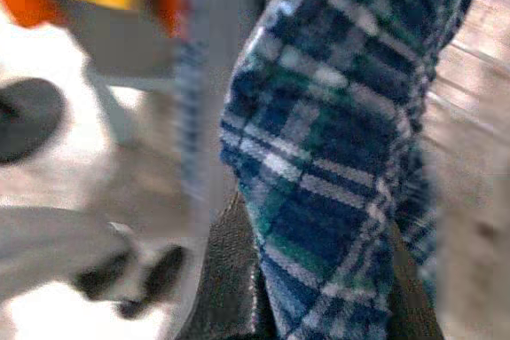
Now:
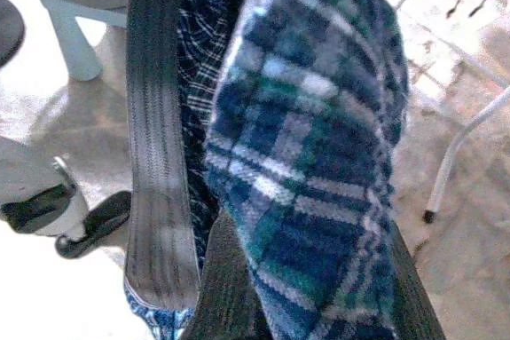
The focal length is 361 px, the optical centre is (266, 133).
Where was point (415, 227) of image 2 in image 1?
[474, 246]
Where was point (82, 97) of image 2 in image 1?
[126, 160]
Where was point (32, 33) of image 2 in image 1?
[76, 108]
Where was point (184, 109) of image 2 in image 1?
hidden
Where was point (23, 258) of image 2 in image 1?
[88, 325]
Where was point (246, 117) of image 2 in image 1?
moved
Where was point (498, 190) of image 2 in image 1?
out of view
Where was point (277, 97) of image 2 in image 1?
moved
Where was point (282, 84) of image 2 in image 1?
moved
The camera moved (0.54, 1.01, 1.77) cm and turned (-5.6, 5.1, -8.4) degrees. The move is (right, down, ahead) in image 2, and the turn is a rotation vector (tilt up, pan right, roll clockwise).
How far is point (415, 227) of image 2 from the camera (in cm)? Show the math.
Match in image 1: (474, 246)
Lens distortion: small
With the camera's turn undone = (474, 246) rotated by (5.6, -5.1, 8.4) degrees = (414, 229)
Disparity in y = 229 - 227 = 2 px, too small to triangulate
Depth ≈ 88.2 cm
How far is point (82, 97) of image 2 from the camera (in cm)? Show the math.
Match in image 1: (126, 160)
Lens distortion: small
With the camera's turn undone = (126, 160) rotated by (5.6, -5.1, 8.4) degrees = (88, 101)
Disparity in x = 88 - 82 = 6 px, too small to triangulate
Depth ≈ 91.7 cm
